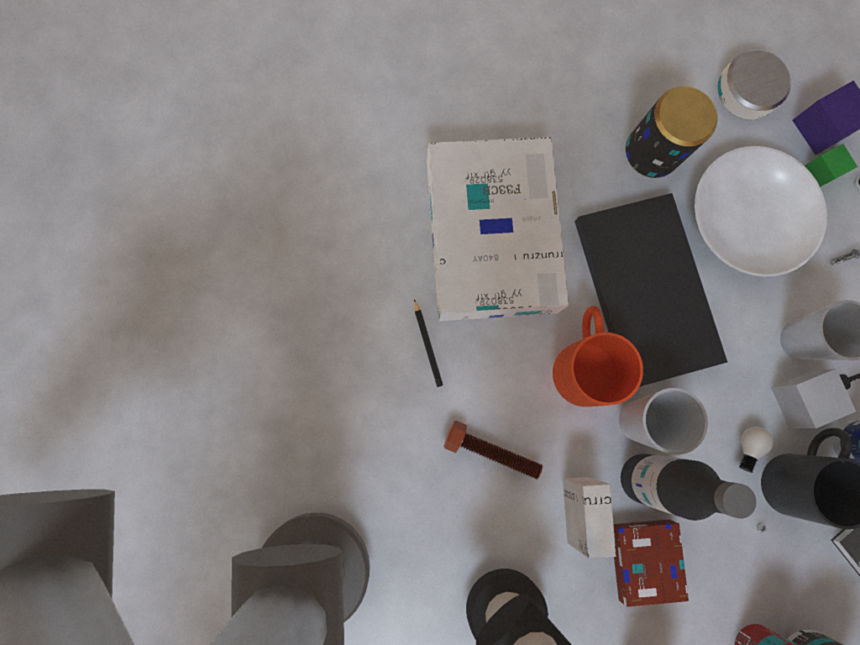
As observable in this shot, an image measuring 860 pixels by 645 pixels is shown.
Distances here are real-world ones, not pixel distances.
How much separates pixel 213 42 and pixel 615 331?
636mm

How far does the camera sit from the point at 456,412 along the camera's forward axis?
0.819m

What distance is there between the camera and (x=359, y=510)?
0.797 metres

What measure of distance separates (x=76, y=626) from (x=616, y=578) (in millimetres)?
633

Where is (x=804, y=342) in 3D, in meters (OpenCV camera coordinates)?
(0.443, 0.023, 0.793)

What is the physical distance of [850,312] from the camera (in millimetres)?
780

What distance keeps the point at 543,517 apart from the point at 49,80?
2.724 feet

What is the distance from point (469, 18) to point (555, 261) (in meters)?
0.363

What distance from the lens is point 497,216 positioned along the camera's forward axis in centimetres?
79.5

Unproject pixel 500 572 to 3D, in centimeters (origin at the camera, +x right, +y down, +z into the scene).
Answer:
(8.1, 28.9, 77.4)

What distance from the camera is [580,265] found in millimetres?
853

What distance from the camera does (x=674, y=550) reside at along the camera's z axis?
77.7 centimetres

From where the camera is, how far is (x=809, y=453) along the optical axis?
804 millimetres

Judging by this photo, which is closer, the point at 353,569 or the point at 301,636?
the point at 301,636

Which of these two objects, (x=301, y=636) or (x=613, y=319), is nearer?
(x=301, y=636)

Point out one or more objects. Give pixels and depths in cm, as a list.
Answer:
- bolt [490, 451]: 79.2 cm
- cup [836, 331]: 81.5 cm

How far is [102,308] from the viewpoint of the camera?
0.817m

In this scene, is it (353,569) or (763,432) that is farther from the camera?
(763,432)
